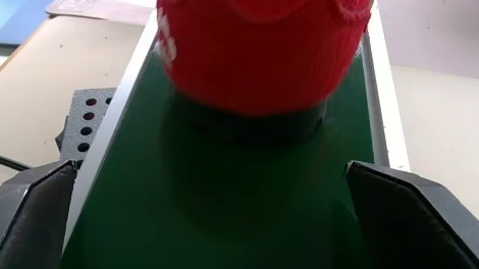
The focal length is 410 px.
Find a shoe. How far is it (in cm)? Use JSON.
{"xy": [266, 10], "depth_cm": 9.7}
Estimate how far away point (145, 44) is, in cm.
16.4
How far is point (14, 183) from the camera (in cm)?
8.0
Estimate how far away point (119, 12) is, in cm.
32.7
